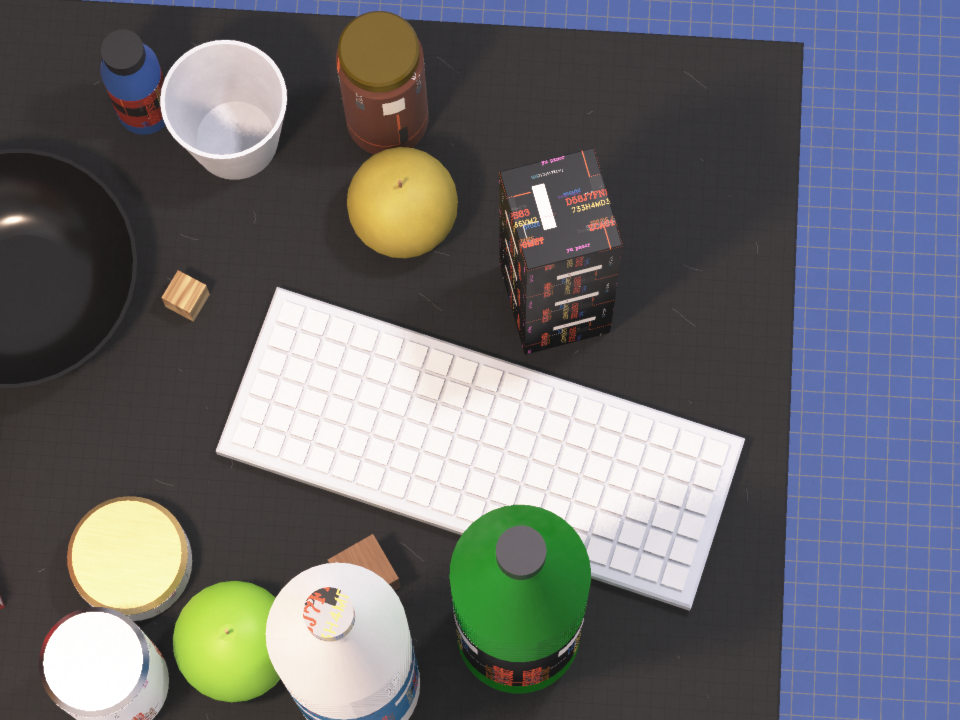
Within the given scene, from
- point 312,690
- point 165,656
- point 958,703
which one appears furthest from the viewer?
point 958,703

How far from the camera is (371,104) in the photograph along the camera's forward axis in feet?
5.857

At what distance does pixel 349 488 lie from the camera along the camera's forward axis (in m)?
1.815

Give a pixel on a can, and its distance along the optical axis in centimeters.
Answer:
(130, 557), 178.3 centimeters

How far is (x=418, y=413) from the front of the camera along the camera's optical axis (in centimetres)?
182.6

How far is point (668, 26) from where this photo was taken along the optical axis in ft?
9.610

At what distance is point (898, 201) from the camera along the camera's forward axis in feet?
9.422

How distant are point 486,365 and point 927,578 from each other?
1067 millimetres

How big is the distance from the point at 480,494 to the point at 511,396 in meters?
0.075

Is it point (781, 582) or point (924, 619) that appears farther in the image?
point (924, 619)

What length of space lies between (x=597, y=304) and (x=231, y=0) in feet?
4.211

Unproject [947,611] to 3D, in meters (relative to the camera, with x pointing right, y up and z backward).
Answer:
(0.507, -0.273, -2.751)

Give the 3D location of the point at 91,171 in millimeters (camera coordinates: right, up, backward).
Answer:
(-290, 141, -1894)

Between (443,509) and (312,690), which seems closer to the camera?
(312,690)

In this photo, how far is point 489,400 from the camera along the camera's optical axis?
1828 mm

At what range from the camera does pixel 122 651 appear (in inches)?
66.54

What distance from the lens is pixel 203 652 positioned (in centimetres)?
172.7

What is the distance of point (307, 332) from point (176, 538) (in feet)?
0.592
